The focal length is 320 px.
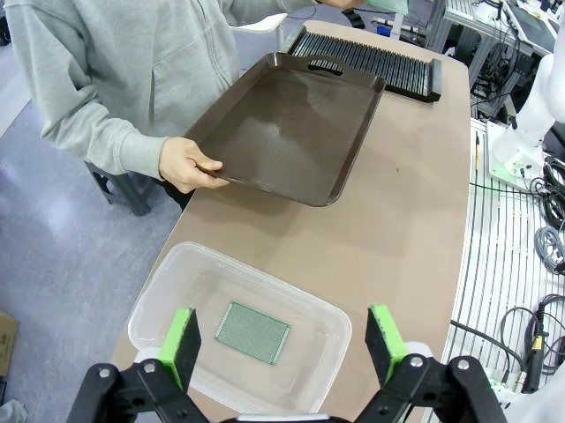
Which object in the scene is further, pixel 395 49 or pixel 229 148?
pixel 395 49

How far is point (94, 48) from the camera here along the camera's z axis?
441 millimetres

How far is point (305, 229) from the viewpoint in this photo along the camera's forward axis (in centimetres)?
63.3

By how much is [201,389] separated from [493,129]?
1134mm

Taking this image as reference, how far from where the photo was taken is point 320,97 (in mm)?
628

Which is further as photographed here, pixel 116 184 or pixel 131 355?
pixel 116 184

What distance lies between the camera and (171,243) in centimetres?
62.4

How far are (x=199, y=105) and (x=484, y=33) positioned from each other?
5.522 feet

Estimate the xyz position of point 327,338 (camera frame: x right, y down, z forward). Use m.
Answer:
(0.080, 0.218, 0.534)

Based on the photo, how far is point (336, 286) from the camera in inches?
22.86

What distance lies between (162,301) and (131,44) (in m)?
0.46

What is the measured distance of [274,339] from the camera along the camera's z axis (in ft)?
1.77

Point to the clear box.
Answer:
(146, 304)

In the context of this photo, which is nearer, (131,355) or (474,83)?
(131,355)

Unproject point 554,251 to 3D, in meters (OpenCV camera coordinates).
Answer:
(0.839, 0.110, 0.722)

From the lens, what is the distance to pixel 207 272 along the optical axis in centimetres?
59.5

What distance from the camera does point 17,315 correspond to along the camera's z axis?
1324 mm

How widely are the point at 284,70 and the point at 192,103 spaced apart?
0.23 metres
